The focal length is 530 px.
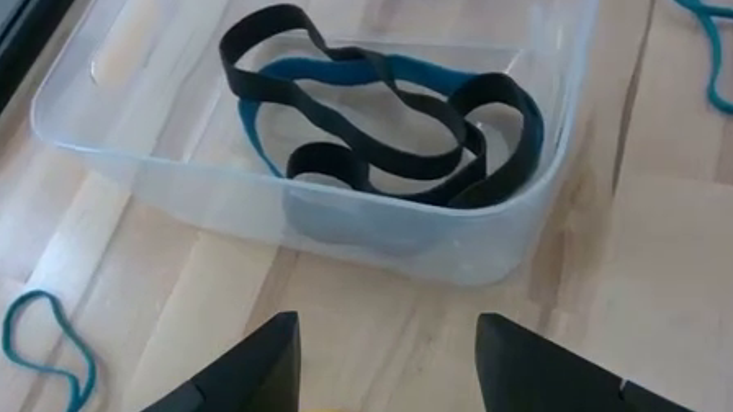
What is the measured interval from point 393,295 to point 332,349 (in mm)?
33

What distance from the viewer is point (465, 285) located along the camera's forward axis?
0.694 feet

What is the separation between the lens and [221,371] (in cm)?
7.5

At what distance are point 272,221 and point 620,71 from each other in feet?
0.543

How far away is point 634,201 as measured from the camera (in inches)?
8.38

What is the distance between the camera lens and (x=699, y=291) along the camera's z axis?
192mm

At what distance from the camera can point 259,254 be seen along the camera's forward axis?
0.795 ft

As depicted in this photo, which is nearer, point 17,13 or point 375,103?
point 375,103

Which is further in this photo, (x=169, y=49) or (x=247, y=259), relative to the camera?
(x=169, y=49)

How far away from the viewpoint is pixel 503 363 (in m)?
0.091

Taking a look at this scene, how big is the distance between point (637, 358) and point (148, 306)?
0.679ft

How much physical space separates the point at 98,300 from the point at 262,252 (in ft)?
0.290

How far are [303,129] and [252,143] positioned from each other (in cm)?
2.6

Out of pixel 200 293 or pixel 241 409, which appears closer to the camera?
pixel 241 409

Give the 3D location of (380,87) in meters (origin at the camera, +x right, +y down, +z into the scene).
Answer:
(0.006, -0.058, 0.267)

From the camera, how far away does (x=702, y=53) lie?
9.29 inches

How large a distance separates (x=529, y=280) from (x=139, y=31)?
0.929 ft

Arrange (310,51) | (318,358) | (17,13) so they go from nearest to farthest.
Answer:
(318,358) → (310,51) → (17,13)

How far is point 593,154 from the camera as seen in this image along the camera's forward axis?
0.743 ft

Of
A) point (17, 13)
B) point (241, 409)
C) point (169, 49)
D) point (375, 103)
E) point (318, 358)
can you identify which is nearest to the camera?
point (241, 409)

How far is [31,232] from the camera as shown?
283 mm

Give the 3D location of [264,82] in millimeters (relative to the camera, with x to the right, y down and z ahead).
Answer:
(-48, -58, 252)

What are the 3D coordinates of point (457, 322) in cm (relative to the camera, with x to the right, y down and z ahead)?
(3.5, 4.6, 20.7)
